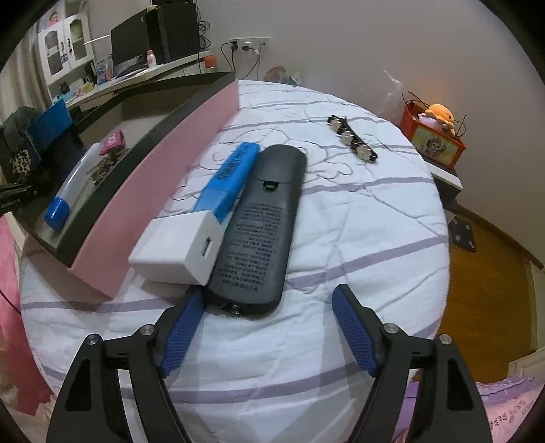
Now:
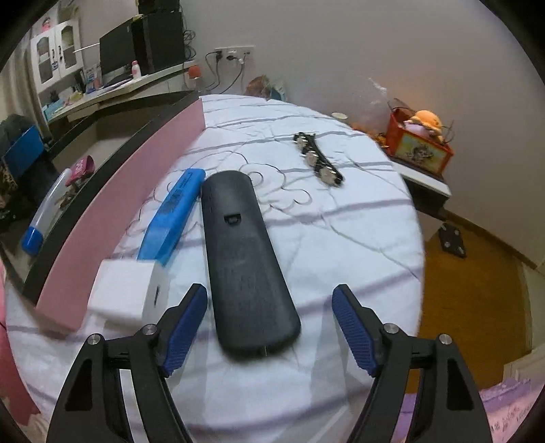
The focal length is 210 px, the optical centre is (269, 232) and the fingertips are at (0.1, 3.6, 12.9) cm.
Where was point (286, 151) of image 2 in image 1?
[323, 131]
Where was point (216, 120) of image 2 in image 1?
[249, 102]
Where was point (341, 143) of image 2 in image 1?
[370, 127]
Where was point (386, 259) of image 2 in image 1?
[420, 226]
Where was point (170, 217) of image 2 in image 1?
[228, 182]
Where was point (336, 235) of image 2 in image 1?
[377, 202]
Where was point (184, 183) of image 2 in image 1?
[239, 154]
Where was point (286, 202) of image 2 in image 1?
[331, 173]
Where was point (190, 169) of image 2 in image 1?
[240, 142]
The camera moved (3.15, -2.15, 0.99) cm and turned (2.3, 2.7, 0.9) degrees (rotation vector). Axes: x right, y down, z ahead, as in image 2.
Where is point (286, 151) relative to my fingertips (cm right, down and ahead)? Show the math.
In image 1: (323, 131)
Lens distortion: too large to triangulate
Estimated depth ≈ 21.4 cm
Right of the camera ≈ 1.8 cm
Down from the camera ≈ -8.7 cm
From the fingertips = (right, down, depth) − fingertips = (1.8, -8.7, 21.4) − (0.1, 3.6, 12.9) = (1.7, -12.3, 8.5) cm
Would the fingertips close on that exact spot? no
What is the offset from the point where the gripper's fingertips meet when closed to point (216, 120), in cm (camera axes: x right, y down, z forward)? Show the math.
In image 1: (249, 102)
Lens distortion: too large to triangulate
Estimated depth ≈ 26.9 cm
Right of the camera ≈ -7.9 cm
Down from the camera ≈ -16.4 cm
From the fingertips = (right, down, depth) − fingertips = (-7.9, -16.4, 26.9) − (0.1, 3.6, 12.9) = (-8.0, -20.0, 14.0) cm
Would the fingertips close on that exact spot? no
